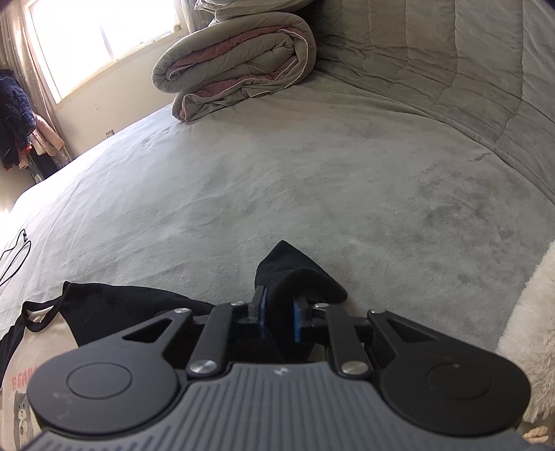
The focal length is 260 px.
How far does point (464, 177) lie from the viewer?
0.23 m

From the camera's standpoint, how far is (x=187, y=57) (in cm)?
58.2

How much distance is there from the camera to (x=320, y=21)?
0.62 m

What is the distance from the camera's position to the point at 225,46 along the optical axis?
0.58 m

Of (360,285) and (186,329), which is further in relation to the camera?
(360,285)

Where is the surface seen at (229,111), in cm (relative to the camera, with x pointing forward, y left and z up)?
(63.3, 13.4, 31.8)

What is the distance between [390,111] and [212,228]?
340 mm

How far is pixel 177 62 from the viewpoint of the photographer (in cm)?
58.1

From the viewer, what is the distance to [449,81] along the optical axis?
12.30 inches

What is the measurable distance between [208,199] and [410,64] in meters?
0.46

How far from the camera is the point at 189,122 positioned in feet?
2.25

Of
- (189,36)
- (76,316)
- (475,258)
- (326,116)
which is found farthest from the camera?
(189,36)

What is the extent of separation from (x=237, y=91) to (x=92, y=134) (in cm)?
199.9

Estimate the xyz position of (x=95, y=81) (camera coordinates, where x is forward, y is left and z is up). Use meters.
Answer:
(1.519, 1.594, 1.286)

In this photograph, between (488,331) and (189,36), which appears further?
(189,36)

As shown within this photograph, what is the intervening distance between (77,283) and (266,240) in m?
0.31

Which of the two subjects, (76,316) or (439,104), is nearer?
(76,316)

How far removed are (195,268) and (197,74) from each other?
62.1 centimetres

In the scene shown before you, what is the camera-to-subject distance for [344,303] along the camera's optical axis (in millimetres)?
193

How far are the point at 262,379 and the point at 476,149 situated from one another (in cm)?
35.6

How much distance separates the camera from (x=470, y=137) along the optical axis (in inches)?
10.50

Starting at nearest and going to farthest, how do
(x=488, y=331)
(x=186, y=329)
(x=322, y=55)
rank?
(x=186, y=329) < (x=488, y=331) < (x=322, y=55)

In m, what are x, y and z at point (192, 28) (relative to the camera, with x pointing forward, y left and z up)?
(1.409, 0.651, 1.511)
